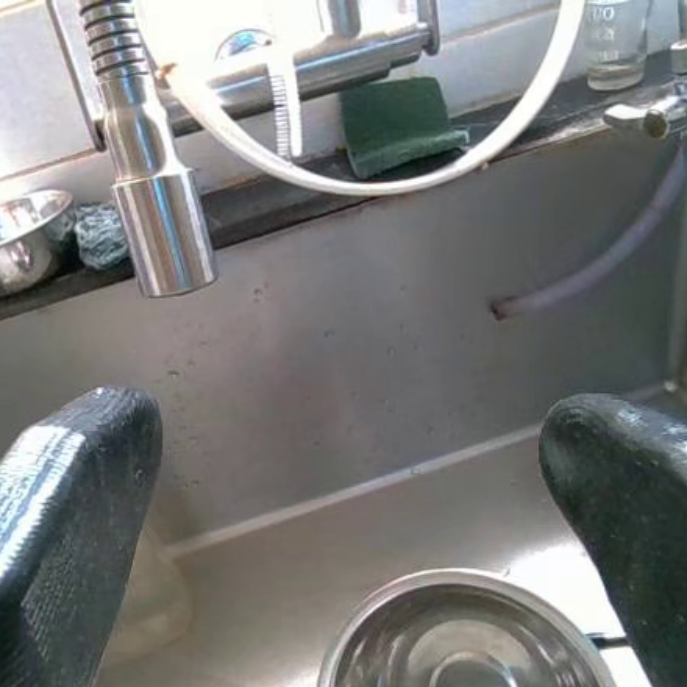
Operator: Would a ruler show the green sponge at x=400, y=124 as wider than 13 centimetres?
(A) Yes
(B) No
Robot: B
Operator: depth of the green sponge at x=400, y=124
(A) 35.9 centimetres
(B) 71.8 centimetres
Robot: A
